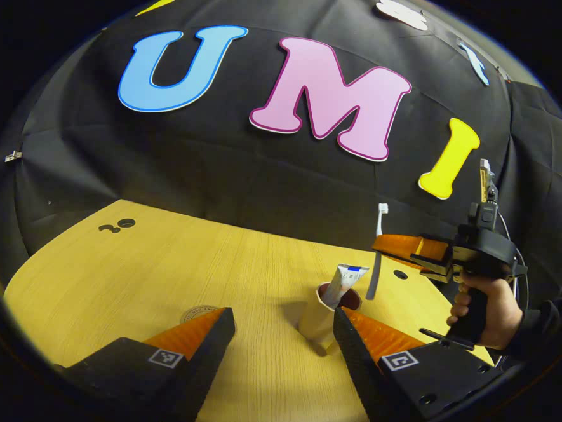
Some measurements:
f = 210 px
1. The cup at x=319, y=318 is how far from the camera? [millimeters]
245
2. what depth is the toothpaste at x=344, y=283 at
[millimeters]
234
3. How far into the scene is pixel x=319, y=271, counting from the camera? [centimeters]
47
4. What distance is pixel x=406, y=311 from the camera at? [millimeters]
362
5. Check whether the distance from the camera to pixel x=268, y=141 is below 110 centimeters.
yes
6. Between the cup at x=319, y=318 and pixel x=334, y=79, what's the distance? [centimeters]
54
